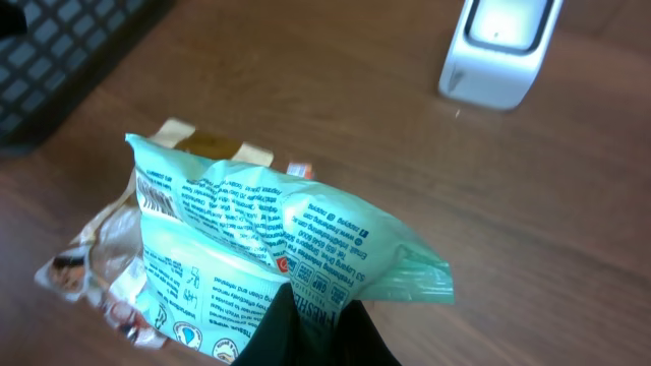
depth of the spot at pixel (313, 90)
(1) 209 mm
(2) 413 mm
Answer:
2
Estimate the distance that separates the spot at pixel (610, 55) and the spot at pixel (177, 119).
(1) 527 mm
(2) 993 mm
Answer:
1
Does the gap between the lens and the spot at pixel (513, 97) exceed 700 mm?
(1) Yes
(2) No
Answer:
2
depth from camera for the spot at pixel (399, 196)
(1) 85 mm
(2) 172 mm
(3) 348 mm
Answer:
3
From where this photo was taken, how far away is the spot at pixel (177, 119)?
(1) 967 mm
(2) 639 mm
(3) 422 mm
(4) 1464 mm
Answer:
3
